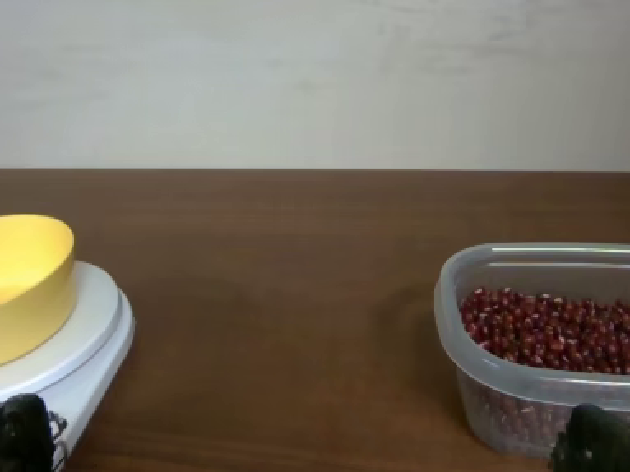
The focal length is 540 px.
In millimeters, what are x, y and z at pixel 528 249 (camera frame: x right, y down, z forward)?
(129, 8, 323)

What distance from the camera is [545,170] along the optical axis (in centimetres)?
60.0

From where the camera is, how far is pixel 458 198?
1.811 ft

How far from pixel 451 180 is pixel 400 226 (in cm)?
12.1

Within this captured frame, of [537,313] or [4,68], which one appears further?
[4,68]

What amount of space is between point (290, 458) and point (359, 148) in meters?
0.397

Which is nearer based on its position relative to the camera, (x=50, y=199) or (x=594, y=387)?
(x=594, y=387)

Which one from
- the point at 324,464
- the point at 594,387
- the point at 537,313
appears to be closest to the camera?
the point at 594,387

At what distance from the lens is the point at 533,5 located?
1.708ft

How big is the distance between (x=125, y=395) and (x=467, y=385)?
0.678 feet

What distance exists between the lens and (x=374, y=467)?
0.926ft

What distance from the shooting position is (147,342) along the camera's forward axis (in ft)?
1.234

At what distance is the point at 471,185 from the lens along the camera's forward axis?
0.578 m

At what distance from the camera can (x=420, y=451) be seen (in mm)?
290

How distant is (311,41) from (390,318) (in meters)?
0.320

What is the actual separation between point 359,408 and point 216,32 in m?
0.426

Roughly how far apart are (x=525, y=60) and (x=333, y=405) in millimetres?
416

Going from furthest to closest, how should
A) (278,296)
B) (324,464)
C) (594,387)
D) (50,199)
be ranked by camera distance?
(50,199)
(278,296)
(324,464)
(594,387)

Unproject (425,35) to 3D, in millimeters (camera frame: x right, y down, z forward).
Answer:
(113, -206, 545)

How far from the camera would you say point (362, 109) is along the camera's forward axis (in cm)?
59.0

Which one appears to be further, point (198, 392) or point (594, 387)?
point (198, 392)

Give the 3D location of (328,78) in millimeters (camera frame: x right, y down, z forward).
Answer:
(14, -171, 577)

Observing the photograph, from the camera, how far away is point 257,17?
0.554m
